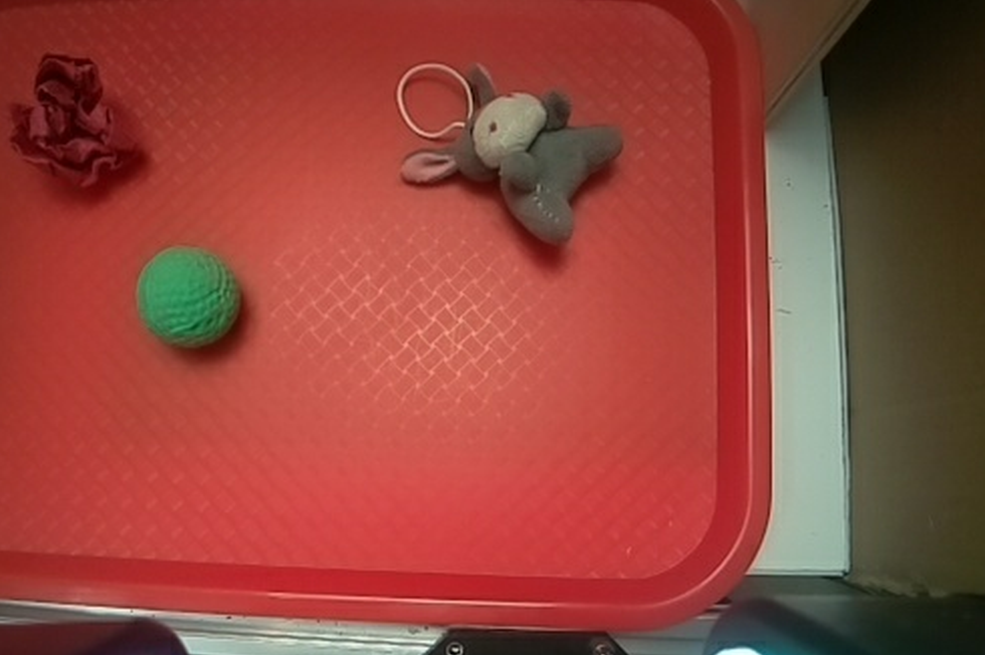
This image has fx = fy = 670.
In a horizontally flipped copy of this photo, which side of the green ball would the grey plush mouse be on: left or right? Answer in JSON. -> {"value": "left"}
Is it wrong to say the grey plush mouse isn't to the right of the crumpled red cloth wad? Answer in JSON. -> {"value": "yes"}
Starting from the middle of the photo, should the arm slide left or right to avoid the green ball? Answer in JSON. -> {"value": "right"}
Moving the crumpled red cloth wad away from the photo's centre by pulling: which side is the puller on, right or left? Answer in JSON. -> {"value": "left"}
